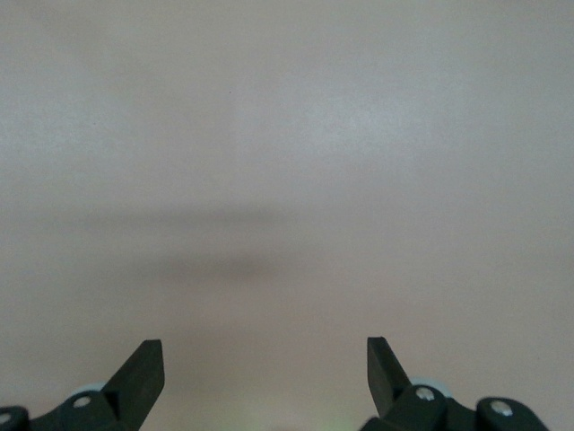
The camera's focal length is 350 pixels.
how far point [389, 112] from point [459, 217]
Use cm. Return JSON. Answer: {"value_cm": 21.9}
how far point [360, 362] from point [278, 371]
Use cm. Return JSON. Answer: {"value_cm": 15.8}
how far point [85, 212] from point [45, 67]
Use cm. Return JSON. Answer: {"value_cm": 25.5}
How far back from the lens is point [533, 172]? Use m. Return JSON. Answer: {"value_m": 0.586}
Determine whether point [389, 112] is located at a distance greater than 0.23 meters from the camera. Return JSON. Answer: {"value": true}
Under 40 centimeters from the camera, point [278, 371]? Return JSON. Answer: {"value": false}
